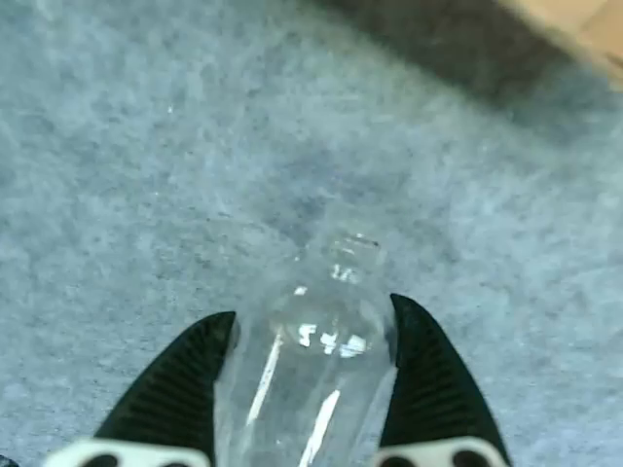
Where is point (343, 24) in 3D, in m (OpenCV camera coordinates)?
(0.005, -0.049, 0.103)

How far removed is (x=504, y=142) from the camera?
0.120 m

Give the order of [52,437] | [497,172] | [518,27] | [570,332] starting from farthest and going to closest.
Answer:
[52,437], [570,332], [497,172], [518,27]

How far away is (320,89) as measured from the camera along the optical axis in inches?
4.42

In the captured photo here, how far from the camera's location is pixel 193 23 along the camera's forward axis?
104 mm

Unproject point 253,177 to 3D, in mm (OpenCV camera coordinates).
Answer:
(-20, -16, 127)

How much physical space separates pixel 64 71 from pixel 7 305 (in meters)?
0.095

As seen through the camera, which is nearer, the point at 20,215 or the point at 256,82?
the point at 256,82

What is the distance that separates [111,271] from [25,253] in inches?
1.08

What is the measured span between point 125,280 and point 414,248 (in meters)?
0.098

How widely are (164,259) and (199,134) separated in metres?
0.047

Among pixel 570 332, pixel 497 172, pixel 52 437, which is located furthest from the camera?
pixel 52 437

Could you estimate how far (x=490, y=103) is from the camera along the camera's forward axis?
114mm

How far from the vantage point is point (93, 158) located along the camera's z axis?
12.5cm

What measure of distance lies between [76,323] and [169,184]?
7.4 cm

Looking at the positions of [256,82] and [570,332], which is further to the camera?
[570,332]

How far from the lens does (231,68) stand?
0.360 ft

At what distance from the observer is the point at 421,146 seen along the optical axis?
4.75 inches

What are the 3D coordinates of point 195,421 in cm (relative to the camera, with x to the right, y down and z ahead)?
(-2.5, 3.7, 8.6)

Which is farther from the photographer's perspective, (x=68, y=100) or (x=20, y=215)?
(x=20, y=215)

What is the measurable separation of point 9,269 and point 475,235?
154mm

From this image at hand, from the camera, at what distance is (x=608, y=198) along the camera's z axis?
0.425ft

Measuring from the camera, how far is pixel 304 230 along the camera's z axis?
13.7cm
